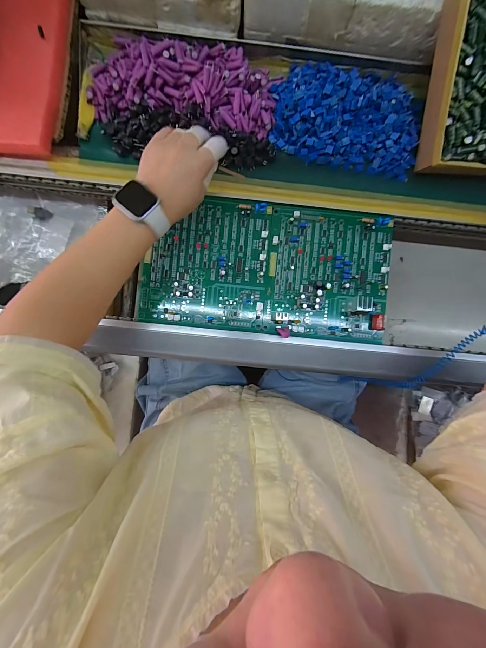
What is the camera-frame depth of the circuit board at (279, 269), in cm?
40.4
